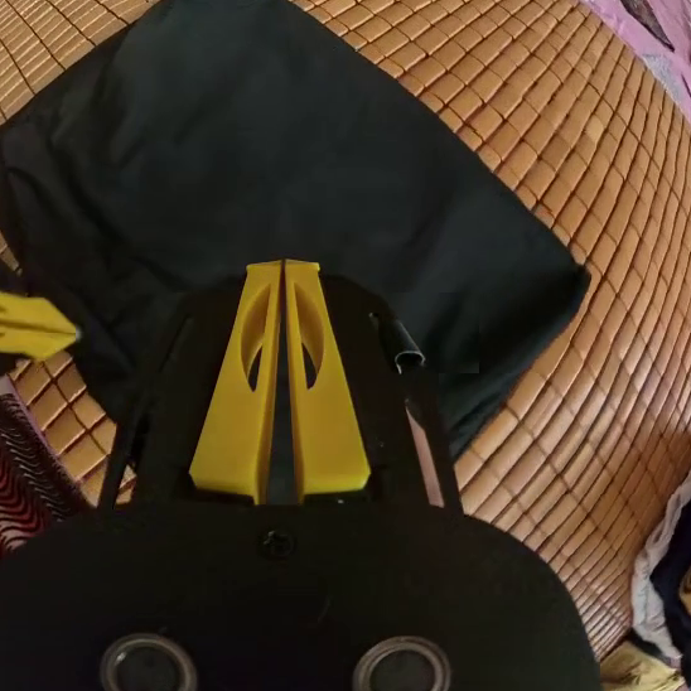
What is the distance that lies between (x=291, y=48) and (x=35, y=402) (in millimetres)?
337

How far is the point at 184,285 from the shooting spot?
201 millimetres

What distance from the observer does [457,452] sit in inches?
9.38

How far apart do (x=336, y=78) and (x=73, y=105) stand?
8.58 inches

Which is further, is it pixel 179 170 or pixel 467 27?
pixel 467 27

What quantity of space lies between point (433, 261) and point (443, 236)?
0.020m

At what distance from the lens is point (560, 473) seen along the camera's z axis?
0.254 meters

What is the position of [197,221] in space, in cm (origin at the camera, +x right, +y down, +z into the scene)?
(-9.4, -7.7, 20.1)

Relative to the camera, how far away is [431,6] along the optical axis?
244mm

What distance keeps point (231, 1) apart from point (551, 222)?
1.106 feet

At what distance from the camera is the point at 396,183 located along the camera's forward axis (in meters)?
0.226

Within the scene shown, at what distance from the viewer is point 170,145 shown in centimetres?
19.5

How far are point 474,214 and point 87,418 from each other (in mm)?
303

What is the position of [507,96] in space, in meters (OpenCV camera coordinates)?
(0.159, -0.210, 0.254)

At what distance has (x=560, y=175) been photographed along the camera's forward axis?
26.1 centimetres

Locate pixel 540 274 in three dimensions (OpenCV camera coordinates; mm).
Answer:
(147, -46, 244)

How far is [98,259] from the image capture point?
189 mm

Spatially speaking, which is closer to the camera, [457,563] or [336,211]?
[457,563]

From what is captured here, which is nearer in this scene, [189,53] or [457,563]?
[457,563]

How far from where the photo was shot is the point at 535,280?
24.3 centimetres

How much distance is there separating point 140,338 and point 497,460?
0.254 meters
